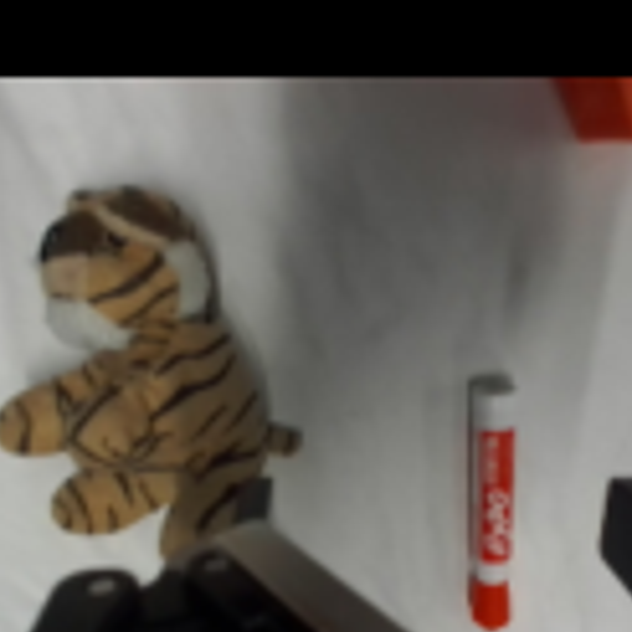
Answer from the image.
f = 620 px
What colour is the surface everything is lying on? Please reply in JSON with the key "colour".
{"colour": "white"}
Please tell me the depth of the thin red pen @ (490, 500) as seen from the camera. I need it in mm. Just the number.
263
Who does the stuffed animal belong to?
I can't tell from the photo who owns it.
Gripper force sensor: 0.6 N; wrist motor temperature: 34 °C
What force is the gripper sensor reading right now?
0.6 N
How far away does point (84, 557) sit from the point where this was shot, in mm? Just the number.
289
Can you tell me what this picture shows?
A plush tiger and an Expo marker lie on a pale surface, with parts of a gripper at the edge and a bit of something red in the top right corner.
